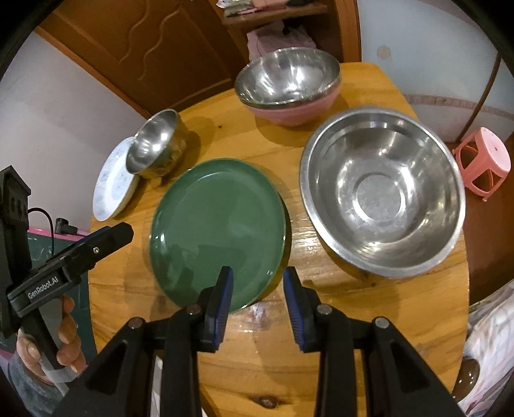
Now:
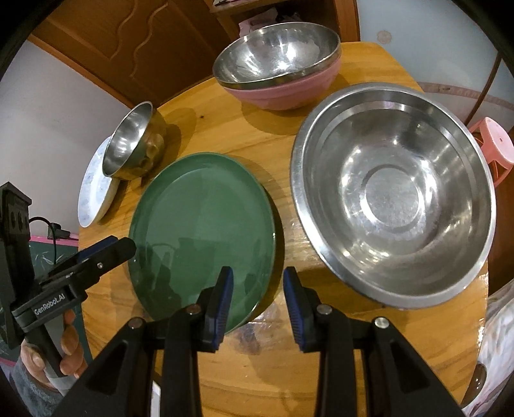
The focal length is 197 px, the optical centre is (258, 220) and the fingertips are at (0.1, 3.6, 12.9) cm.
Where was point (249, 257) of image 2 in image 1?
[261, 248]
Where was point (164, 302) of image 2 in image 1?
[181, 290]
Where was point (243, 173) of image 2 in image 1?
[259, 176]
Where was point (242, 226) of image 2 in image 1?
[256, 221]
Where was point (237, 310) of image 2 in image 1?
[247, 291]
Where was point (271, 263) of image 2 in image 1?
[281, 249]
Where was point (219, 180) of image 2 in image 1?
[237, 182]
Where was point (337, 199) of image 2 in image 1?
[334, 200]
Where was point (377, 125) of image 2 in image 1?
[367, 141]
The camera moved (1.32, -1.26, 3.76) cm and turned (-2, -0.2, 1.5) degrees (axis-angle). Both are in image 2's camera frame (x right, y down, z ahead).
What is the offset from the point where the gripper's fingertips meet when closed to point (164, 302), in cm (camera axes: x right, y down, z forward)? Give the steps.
In image 1: (181, 290)
Lens distortion: too large to triangulate
Estimated depth: about 17.5 cm
Right of the camera: about -9.8 cm
Down from the camera: about 8.6 cm
From the fingertips = (right, down, depth) - fingertips = (-9.8, 8.6, 17.5) - (0.1, 3.6, 12.9) = (-9.9, 5.0, 4.6) cm
If I closed now, would that point be between the fingertips? no
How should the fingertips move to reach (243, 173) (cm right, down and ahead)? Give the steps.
In image 1: (259, 176)
Lens distortion: too large to triangulate
Estimated depth: about 15.9 cm
Right of the camera = (x - centre x) * depth / focal length = (243 - 258) * 15.9 / 197 = -1.2 cm
Down from the camera = (y - centre y) * depth / focal length = (173 - 220) * 15.9 / 197 = -3.8 cm
From the fingertips = (right, down, depth) - fingertips = (-1.2, -3.8, 15.9) - (0.1, 3.6, 12.9) = (-1.3, -7.4, 3.0) cm
If I closed now, would that point be between the fingertips? no
